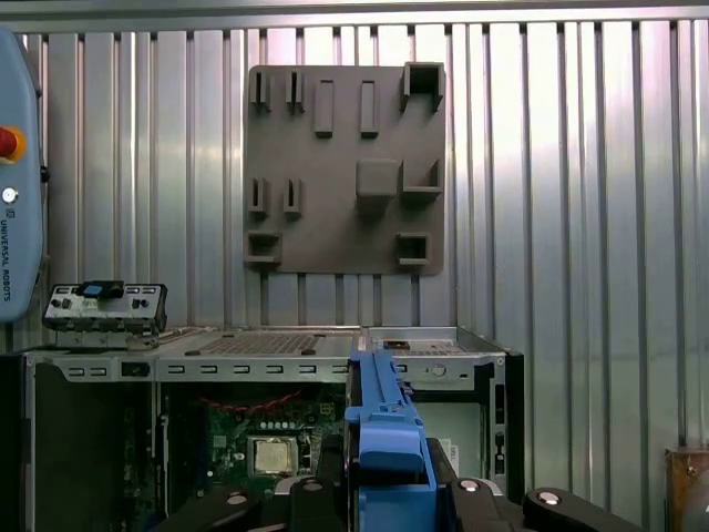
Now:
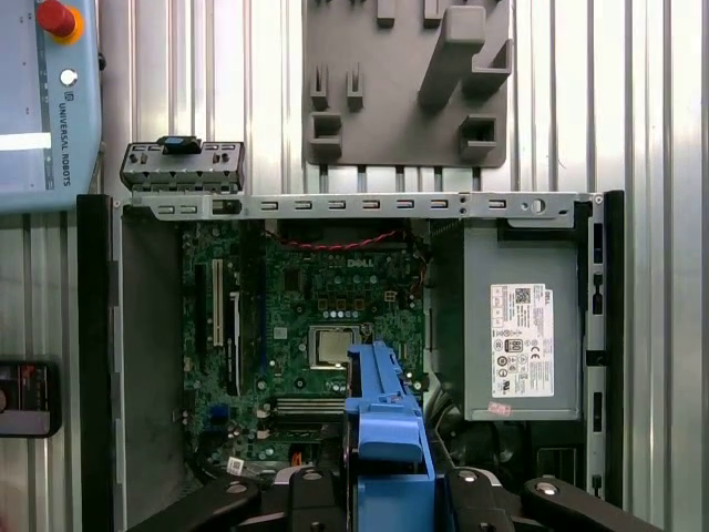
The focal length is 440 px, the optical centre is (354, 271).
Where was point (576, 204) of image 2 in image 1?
[477, 368]
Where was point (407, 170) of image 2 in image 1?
[346, 277]
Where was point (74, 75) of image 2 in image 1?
[15, 193]
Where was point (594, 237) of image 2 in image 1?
[496, 398]
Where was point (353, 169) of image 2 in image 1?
[293, 276]
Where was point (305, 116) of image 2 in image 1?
[244, 226]
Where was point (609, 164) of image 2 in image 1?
[547, 270]
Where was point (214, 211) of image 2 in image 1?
[123, 373]
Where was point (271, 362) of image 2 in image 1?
[209, 473]
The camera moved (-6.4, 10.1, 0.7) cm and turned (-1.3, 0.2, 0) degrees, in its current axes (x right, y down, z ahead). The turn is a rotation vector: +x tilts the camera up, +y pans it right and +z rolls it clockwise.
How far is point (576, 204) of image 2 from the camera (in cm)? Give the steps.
Match in image 1: (477, 368)
Lens distortion: small
Corrected for the turn = (477, 368) rotated by (1.3, -0.2, 0) degrees = (475, 357)
Disparity in y = 357 - 204 = 153 px
Pixels from centre = 357 - 271 = 86 px
Depth = (focal length * move down - pixels from centre * move ahead) / disparity = (440 * 10.1 - 86 * 0.7) / 153 = (4444 - 60.2) / 153 = 4383.8 / 153 = 28.7 cm
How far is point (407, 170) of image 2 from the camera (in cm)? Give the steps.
Match in image 1: (346, 277)
Lens distortion: small
Corrected for the turn = (346, 277) rotated by (1.3, -0.2, 0) degrees = (344, 267)
Disparity in y = 267 - 170 = 97 px
Pixels from centre = 267 - 271 = -4 px
Depth = (focal length * move down - pixels from centre * move ahead) / disparity = (440 * 10.1 - (-4) * 0.7) / 97 = (4444 - (-2.8)) / 97 = 4446.8 / 97 = 45.8 cm
